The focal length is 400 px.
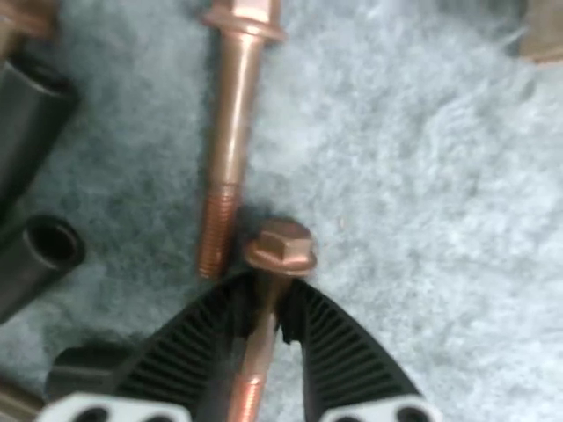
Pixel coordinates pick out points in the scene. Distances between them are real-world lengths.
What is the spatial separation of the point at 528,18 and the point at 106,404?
0.12 m

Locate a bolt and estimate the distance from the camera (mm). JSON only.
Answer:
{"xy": [279, 248], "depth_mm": 98}

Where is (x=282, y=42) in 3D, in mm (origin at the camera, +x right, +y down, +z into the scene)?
(-2, -40, 95)

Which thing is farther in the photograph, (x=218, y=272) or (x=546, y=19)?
(x=218, y=272)

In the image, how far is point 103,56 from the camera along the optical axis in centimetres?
10.1

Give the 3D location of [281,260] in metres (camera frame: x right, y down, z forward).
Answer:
(-0.003, 0.012, 0.098)

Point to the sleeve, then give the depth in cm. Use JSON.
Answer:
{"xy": [42, 254], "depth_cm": 10.4}

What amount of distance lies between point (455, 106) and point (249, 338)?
8.1cm

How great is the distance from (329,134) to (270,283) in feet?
0.14

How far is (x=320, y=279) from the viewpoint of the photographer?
0.370 feet

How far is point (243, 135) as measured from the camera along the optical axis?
96mm

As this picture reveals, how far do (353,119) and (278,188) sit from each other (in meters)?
0.03

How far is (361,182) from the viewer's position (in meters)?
0.10

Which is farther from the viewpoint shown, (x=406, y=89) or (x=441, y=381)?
(x=441, y=381)

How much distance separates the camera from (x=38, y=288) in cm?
10.8

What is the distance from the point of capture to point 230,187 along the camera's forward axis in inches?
3.95

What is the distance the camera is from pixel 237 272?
0.378ft

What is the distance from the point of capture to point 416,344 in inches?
4.55
